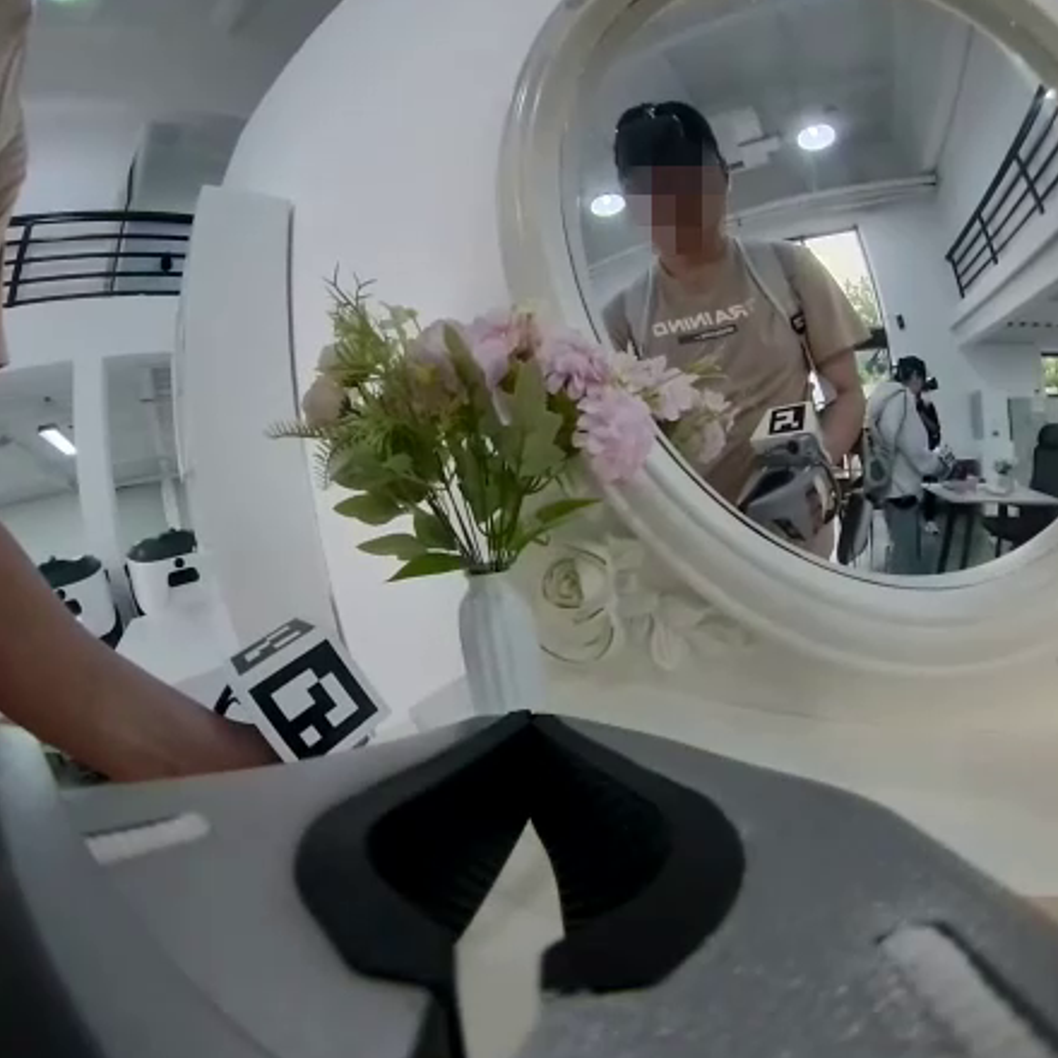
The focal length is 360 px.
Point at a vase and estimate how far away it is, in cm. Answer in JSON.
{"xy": [508, 681], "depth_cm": 24.7}
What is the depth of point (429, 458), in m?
0.222
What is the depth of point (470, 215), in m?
0.323
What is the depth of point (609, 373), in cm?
16.7
